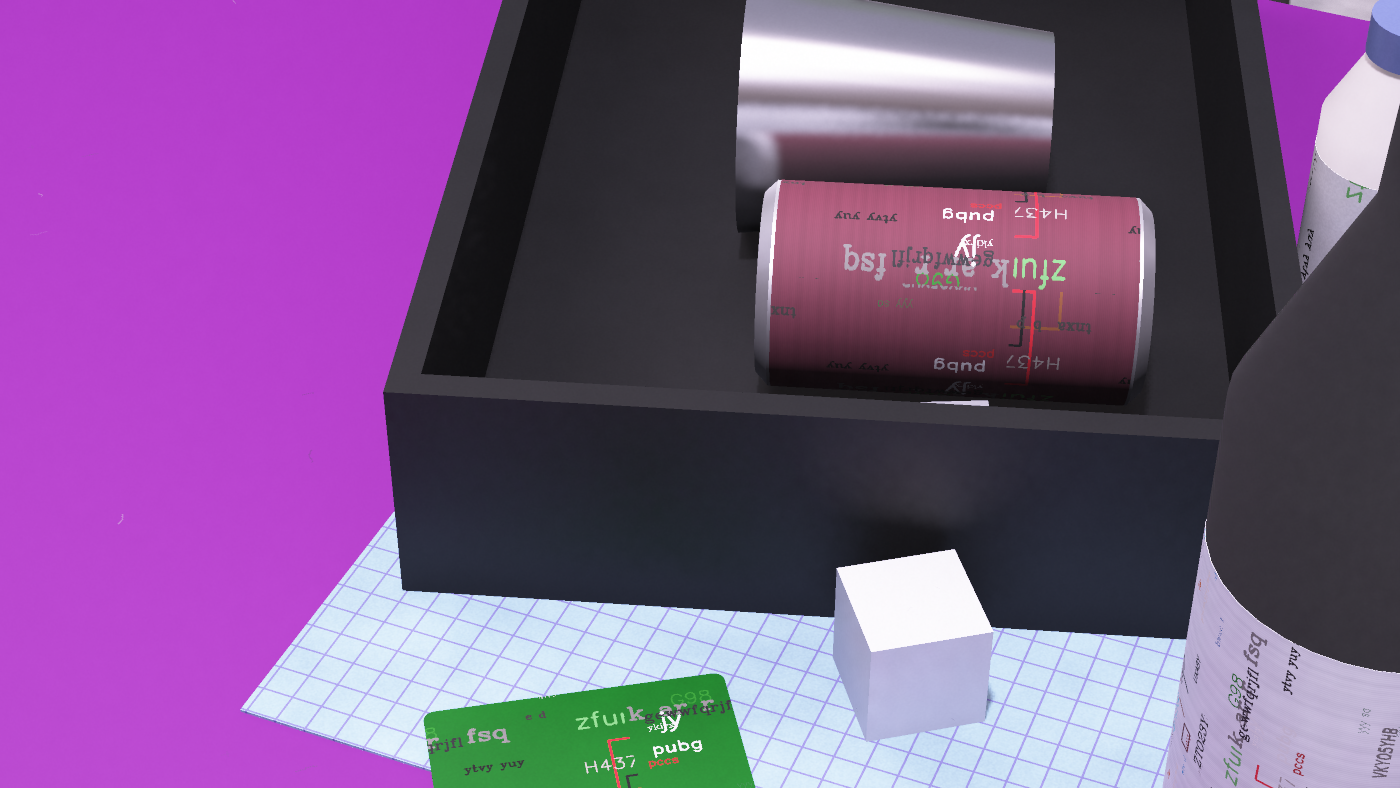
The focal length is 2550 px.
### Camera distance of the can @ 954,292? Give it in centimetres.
roughly 78.2 cm

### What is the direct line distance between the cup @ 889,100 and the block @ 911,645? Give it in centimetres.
roughly 22.4 cm

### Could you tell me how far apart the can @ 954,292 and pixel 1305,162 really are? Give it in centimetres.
roughly 22.2 cm

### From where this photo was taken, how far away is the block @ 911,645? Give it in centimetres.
roughly 69.0 cm

